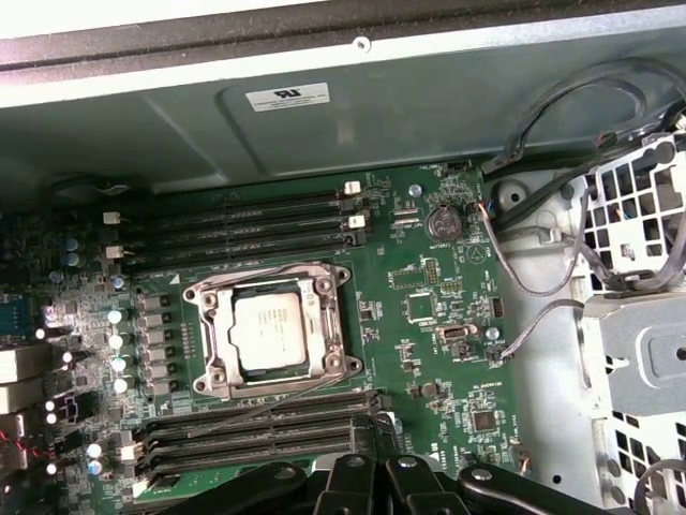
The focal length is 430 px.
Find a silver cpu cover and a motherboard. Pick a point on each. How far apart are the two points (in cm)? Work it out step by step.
Silver cpu cover: pixel (270, 321), depth: about 25.3 cm
Motherboard: pixel (196, 337), depth: about 26.0 cm
Difference across the image: about 4.8 cm
Depth difference = 26.0 - 25.3 = 0.7 cm
Distance = sqrt(difference across the image^2 + depth difference^2) = sqrt(4.8^2 + 0.7^2) = 4.9 cm
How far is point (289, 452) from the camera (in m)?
0.252
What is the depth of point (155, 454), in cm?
24.9
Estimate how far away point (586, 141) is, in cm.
26.8
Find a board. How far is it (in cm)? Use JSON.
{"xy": [418, 287], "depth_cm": 26.4}
